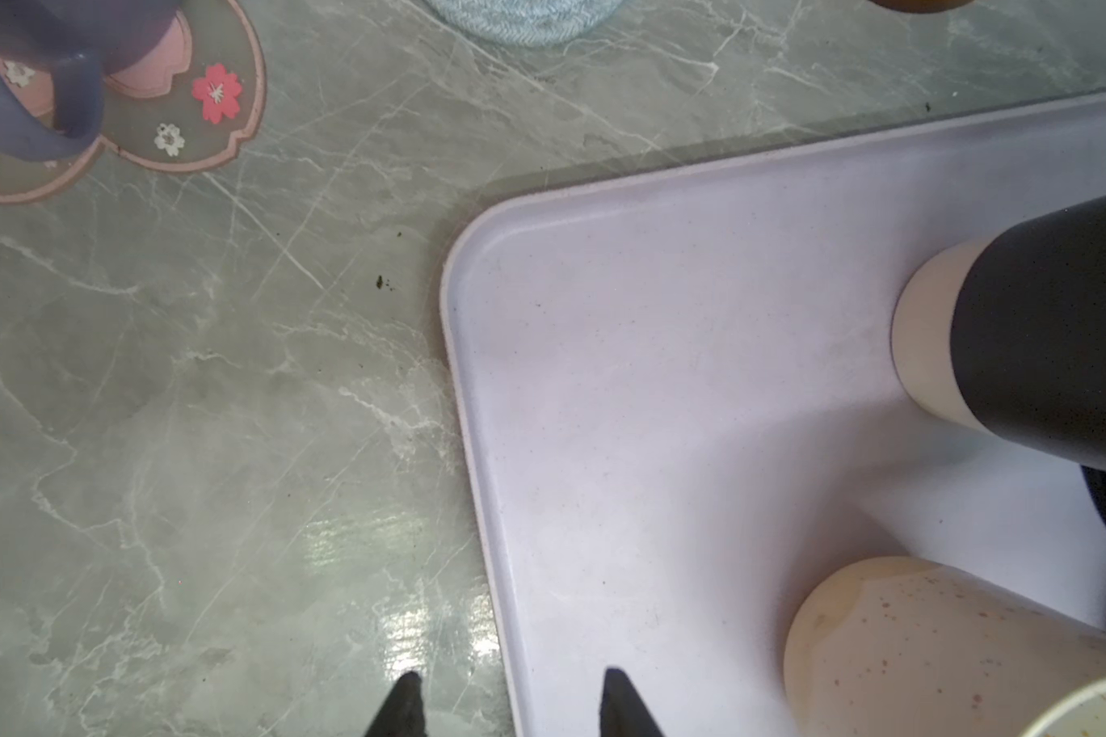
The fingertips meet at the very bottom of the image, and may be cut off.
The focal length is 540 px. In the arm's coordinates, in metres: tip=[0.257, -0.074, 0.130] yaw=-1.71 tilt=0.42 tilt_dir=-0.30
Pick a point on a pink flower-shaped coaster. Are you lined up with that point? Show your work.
Pink flower-shaped coaster: pixel (185, 103)
Going straight down, the gripper lands at: (487, 524)
Offset right in the picture ≈ -0.106 m
Offset up in the picture ≈ 0.142 m
Picture right, in the arm's axes = (cos(yaw), sin(yaw)) = (cos(-1.71), sin(-1.71)) = (-0.139, -0.990)
Picture up, in the arm's axes = (-sin(yaw), cos(yaw)) = (0.990, -0.139)
Move = offset right * picture right + offset up * picture up = -0.106 * (-0.139, -0.990) + 0.142 * (0.990, -0.139) = (0.155, 0.085) m
Goal = tip + move = (0.257, -0.074) + (0.155, 0.085) = (0.412, 0.011) m
Distance to move = sqrt(0.155^2 + 0.085^2) = 0.177 m
Lined up (within 0.02 m)? 0.177 >= 0.02, so no
